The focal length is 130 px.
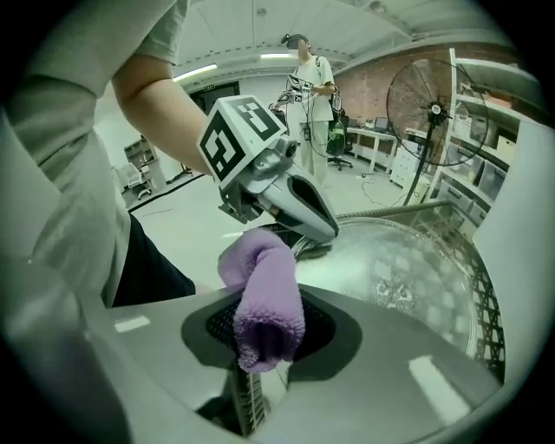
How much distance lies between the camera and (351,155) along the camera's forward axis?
10.060 ft

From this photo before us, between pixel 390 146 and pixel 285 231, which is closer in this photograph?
pixel 285 231

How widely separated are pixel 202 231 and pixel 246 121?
148.6 cm

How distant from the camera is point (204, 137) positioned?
0.12m

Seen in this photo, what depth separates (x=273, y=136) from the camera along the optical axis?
12.7 centimetres

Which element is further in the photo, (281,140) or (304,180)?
(304,180)

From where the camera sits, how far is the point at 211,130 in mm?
107

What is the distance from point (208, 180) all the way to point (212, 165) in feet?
9.27

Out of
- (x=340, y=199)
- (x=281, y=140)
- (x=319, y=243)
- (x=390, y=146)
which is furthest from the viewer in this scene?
(x=390, y=146)

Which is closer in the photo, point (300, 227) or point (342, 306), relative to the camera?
point (342, 306)

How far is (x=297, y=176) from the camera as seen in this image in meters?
0.17

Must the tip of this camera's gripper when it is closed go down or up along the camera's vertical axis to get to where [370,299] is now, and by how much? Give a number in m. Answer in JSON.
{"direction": "down", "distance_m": 0.036}

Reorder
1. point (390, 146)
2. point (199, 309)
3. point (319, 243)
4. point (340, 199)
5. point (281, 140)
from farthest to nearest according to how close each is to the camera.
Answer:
point (390, 146), point (340, 199), point (319, 243), point (281, 140), point (199, 309)

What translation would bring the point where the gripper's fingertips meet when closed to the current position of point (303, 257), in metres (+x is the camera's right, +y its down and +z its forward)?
(0.042, 0.000, 0.061)

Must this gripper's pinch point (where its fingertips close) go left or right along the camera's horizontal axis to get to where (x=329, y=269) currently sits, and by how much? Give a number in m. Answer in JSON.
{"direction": "right", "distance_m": 0.076}

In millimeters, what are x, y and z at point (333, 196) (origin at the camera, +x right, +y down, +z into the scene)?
(714, -278, 1564)

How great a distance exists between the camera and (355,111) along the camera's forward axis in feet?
8.15

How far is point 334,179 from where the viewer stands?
194.2 centimetres

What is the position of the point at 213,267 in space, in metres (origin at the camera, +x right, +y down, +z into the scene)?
(-0.529, 0.412, 0.989)

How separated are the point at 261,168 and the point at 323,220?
9.4 cm

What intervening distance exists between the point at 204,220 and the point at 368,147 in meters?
3.67

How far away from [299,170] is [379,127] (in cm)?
302.8

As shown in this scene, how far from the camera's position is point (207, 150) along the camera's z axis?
0.400 feet

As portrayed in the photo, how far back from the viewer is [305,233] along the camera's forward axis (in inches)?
6.24

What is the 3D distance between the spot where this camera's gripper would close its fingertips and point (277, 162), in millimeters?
122

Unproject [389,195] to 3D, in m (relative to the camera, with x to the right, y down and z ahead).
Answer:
(1.582, -0.320, 1.480)

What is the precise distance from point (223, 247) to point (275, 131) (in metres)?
1.18
